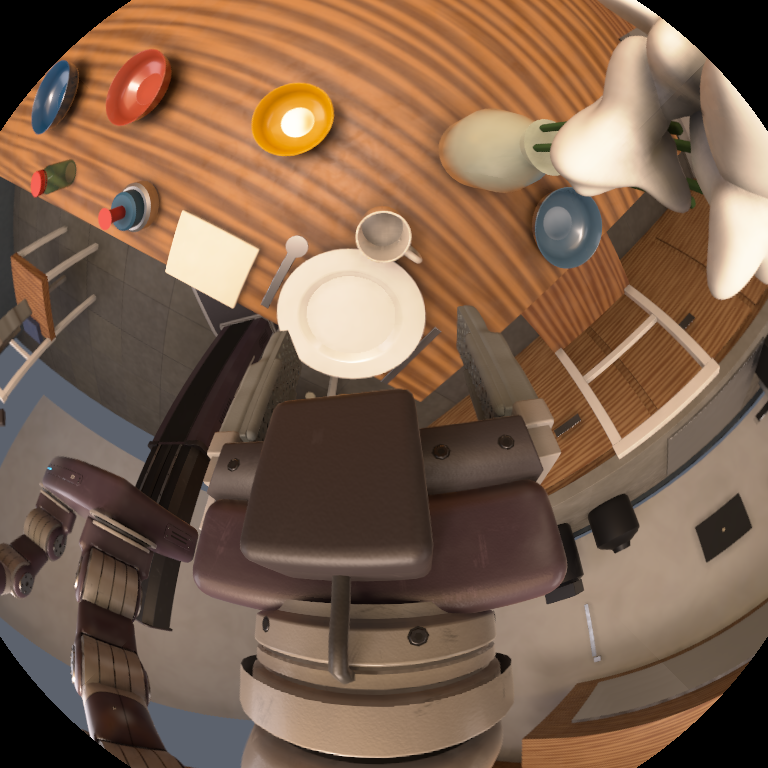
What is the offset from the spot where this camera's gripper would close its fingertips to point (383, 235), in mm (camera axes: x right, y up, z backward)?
(5, 215, -251)

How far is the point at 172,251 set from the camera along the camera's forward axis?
1.231 feet

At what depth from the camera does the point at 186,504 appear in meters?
0.50

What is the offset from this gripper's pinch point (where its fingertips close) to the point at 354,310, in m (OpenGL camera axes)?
(-0.049, 0.110, -0.347)

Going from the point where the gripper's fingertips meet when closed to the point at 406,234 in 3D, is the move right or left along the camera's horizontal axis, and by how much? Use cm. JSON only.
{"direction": "right", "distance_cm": 3.9}

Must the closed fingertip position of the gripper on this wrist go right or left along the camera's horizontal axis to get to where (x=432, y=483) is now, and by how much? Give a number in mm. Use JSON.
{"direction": "right", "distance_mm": 17}

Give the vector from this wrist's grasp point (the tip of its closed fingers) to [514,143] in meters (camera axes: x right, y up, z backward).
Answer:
(0.119, 0.181, 0.000)

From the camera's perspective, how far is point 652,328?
0.82m

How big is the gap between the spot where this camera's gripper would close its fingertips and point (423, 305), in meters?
0.35

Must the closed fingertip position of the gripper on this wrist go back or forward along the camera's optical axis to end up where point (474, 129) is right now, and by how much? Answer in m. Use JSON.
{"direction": "forward", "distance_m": 0.028}

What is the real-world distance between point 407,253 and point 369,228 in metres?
0.09

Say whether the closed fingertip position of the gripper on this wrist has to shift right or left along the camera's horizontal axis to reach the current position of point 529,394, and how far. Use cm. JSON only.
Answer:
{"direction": "right", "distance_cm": 5.8}

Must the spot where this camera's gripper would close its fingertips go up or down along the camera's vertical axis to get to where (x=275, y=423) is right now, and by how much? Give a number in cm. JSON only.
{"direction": "down", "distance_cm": 3.5}

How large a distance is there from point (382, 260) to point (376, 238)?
0.08m

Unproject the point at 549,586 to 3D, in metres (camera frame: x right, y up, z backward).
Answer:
(0.035, -0.043, -0.040)

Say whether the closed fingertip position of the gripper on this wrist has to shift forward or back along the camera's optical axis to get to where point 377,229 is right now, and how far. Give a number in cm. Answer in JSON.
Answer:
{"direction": "forward", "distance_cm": 24.3}

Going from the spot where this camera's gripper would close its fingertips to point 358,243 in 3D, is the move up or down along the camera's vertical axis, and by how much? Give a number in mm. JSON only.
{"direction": "up", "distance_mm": 165}

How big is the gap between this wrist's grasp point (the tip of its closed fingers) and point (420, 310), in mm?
357

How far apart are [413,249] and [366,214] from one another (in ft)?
0.32

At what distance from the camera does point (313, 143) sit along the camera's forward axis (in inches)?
11.19
